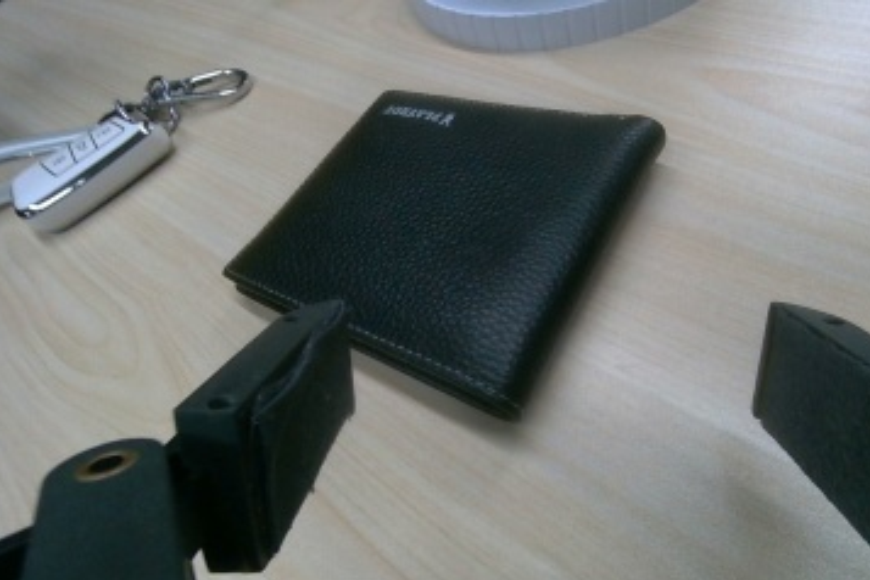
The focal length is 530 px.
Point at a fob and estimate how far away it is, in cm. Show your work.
Pixel: (88, 169)
Endpoints: (19, 216), (157, 124)
Apparent size = √((157 - 19)² + (216 - 124)²) = 166 px
Actual size ≈ 6.6 cm
Depth = focal length × actual size / apparent size = 530 × 6.6 / 166 = 21.1 cm
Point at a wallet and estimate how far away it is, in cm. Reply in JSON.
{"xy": [444, 225], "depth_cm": 15.7}
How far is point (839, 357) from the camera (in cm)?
7.5
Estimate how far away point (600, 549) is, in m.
0.118
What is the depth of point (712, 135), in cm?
17.1
